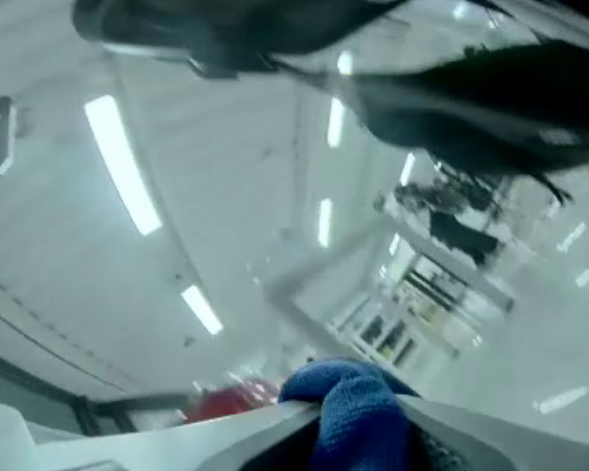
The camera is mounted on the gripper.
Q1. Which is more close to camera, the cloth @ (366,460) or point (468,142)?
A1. cloth @ (366,460)

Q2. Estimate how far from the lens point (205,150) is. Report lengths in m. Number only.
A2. 2.70

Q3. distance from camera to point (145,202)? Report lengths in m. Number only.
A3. 2.14

